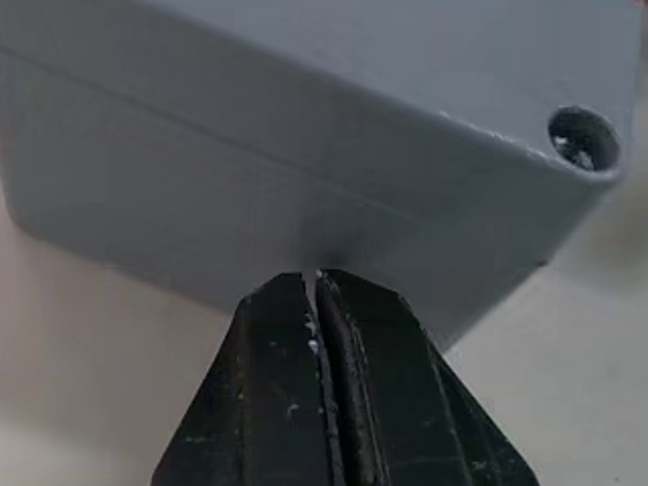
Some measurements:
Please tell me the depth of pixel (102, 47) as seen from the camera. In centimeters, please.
7.8 cm.
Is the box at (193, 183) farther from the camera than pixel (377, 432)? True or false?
True.
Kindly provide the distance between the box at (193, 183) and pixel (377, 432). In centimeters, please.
4.0 cm.
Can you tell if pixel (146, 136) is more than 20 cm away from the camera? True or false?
False.
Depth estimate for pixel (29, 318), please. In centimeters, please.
11.1 cm.
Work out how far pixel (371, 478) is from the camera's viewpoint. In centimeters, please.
6.2 cm.
